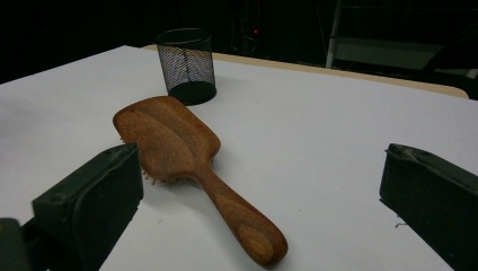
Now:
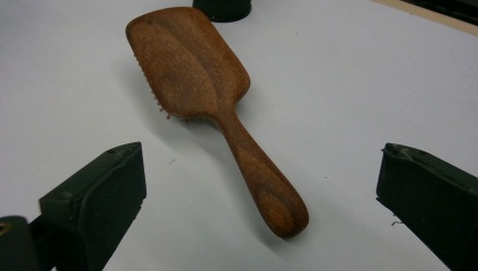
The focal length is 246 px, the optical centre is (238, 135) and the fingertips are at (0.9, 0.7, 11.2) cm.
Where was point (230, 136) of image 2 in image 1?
[207, 186]
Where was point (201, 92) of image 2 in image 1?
[179, 155]
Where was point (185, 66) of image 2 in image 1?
[164, 137]
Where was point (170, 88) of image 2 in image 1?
[153, 156]
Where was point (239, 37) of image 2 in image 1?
[209, 114]
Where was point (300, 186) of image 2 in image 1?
[275, 219]
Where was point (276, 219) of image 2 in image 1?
[257, 248]
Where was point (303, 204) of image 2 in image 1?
[279, 231]
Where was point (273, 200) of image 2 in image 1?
[251, 232]
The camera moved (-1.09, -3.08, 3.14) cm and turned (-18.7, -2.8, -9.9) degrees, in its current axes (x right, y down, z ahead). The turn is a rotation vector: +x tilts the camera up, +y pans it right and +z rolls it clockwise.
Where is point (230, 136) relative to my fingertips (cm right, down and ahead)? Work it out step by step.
Same point in image 1: (207, 186)
Lens distortion: small
With the camera's turn undone = (207, 186) rotated by (18.7, 2.8, 9.9) degrees = (218, 100)
Parallax in y = 100 - 136 = -36 px
Pixels from centre = 100 - 135 = -35 px
Depth = (focal length × move down - pixels from centre × move ahead) / parallax = (246 × (-3.08) - (-35) × 3.14) / (-36) = (-757.68 - (-109.9)) / (-36) = -647.78 / (-36) = 18.0 cm
Right of the camera = (x - centre x) × depth / focal length = (230 - 238) × 18.0 / 246 = -0.6 cm
Down from the camera = (y - centre y) × depth / focal length = (136 - 135) × 18.0 / 246 = 0.1 cm
Offset = (right, down, depth) - fingertips = (-0.6, 0.1, 18.0) - (0.9, 0.7, 11.2) = (-1.5, -0.6, 6.8) cm
Is that point where the fingertips would close? no
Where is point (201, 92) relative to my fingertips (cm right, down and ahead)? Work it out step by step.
Same point in image 1: (179, 155)
Lens distortion: small
With the camera's turn undone = (179, 155) rotated by (18.7, 2.8, 9.9) degrees = (194, 64)
Parallax in y = 64 - 92 = -28 px
Pixels from centre = 64 - 135 = -71 px
Depth = (focal length × move down - pixels from centre × move ahead) / parallax = (246 × (-3.08) - (-71) × 3.14) / (-28) = (-757.68 - (-222.94)) / (-28) = -534.74 / (-28) = 19.1 cm
Right of the camera = (x - centre x) × depth / focal length = (201 - 238) × 19.1 / 246 = -2.9 cm
Down from the camera = (y - centre y) × depth / focal length = (92 - 135) × 19.1 / 246 = -3.3 cm
Offset = (right, down, depth) - fingertips = (-2.9, -3.3, 19.1) - (0.9, 0.7, 11.2) = (-3.8, -4.0, 7.9) cm
Is that point where the fingertips would close? no
